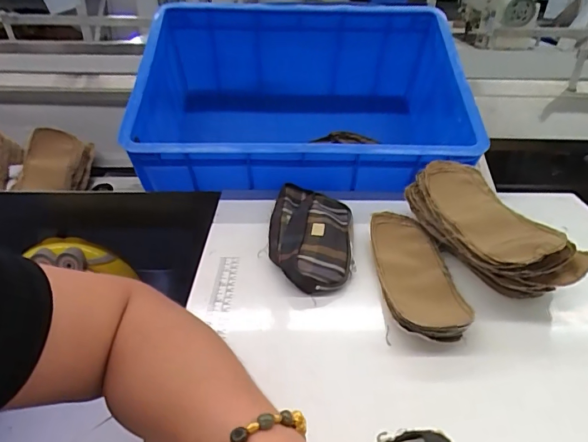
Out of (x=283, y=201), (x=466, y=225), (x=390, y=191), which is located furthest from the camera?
(x=390, y=191)

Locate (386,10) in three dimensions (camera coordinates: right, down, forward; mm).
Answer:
(176, -398, 812)

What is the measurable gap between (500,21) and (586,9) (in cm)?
36.3

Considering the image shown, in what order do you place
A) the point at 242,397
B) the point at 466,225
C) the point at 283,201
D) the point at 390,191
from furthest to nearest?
the point at 390,191 > the point at 283,201 > the point at 466,225 > the point at 242,397

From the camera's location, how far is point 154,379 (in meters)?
0.285

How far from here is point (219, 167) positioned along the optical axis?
2.050 ft

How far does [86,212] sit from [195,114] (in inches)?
12.81

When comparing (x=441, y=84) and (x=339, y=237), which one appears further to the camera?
(x=441, y=84)

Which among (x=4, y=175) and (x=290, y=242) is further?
(x=4, y=175)

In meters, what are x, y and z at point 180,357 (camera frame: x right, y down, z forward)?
(-0.079, 0.095, 0.299)

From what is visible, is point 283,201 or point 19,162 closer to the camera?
point 283,201

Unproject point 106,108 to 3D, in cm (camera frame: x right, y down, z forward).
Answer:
(-38.7, -23.3, 88.5)

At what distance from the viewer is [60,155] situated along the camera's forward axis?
764mm

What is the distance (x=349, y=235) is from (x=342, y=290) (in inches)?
3.42

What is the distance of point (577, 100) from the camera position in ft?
3.151

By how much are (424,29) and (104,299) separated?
775 mm

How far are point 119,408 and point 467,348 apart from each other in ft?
0.974

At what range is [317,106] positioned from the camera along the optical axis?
2.999 ft

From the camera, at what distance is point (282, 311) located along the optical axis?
437mm

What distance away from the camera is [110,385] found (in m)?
0.304

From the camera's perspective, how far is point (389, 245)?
505mm

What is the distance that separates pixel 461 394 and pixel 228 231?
12.82 inches

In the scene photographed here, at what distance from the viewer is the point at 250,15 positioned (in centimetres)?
78.6
